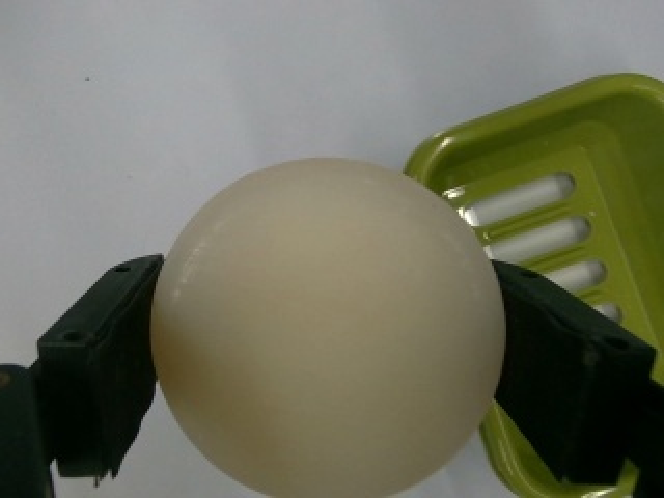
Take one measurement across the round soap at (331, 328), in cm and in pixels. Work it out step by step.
Actual span: about 6.1 cm
Opposite edges: (152, 328), (503, 328)
Span in the image = 503 - 152 = 351 px
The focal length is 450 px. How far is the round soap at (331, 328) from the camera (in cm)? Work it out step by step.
Distance from the camera = focal length * actual span / span in the image = 450 * 6.1 / 351 = 7.8 cm
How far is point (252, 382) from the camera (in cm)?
7.4
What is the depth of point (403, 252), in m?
0.073
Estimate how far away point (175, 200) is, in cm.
18.7
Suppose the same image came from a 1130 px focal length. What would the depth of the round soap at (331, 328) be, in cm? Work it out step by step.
Distance from the camera = focal length * actual span / span in the image = 1130 * 6.1 / 351 = 19.6 cm
